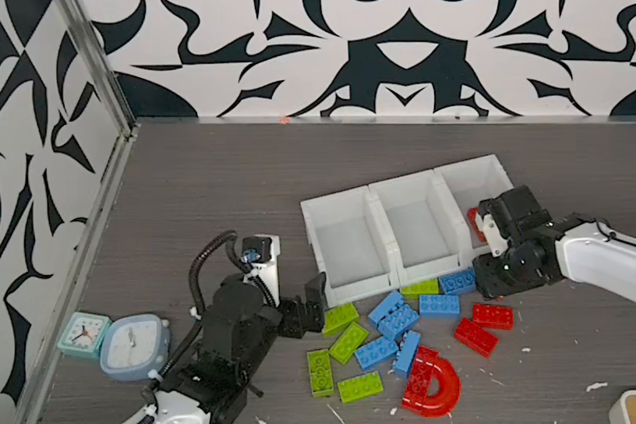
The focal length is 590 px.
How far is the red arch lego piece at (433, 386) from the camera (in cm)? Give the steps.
Endpoints: (424, 416), (442, 356)
True size ≈ 9.1 cm
Apparent size = √((442 − 424)² + (416 − 356)²) = 63 px
Depth = focal length × true size / apparent size = 590 × 9.1 / 63 = 85.2 cm
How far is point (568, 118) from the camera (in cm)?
129.0
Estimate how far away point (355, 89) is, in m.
1.233
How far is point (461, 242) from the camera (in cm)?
97.9
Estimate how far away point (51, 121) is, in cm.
102.3
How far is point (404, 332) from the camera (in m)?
0.910
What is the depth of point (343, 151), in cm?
125.1
